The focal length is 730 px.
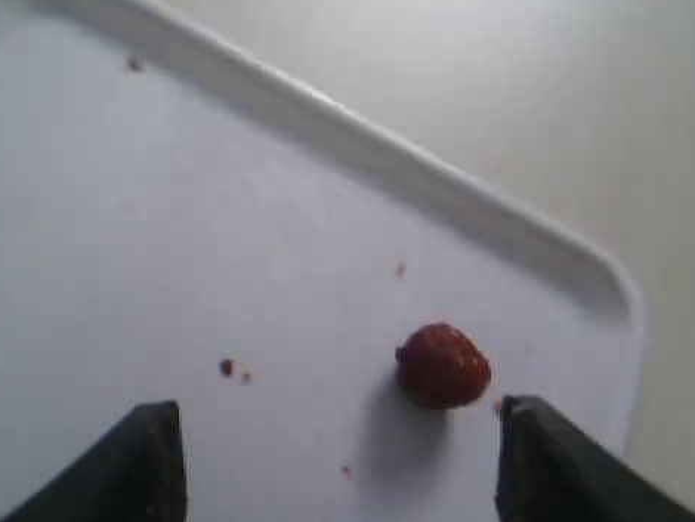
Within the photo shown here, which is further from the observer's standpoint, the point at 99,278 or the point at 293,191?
the point at 293,191

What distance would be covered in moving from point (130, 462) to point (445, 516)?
0.150m

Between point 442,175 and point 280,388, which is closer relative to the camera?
point 280,388

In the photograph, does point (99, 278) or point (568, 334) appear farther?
point (568, 334)

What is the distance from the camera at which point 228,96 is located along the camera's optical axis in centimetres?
25.9

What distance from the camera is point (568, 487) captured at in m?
0.090

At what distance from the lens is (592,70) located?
12.87 inches

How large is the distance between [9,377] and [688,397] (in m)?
0.227

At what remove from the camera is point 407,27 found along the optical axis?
0.997ft

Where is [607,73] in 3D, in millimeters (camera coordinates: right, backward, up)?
(116, -329, 84)

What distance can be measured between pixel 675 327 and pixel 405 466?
12.5 cm

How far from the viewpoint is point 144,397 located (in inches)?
8.26

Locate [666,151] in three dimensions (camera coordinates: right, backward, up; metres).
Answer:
(0.137, -0.319, 0.047)

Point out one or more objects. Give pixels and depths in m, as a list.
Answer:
- white rectangular tray (85, 203): 0.228 m

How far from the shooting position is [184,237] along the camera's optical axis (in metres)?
0.233

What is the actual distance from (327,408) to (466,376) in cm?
4.4

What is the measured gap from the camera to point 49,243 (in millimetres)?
219

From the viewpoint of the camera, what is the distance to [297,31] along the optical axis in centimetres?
28.5
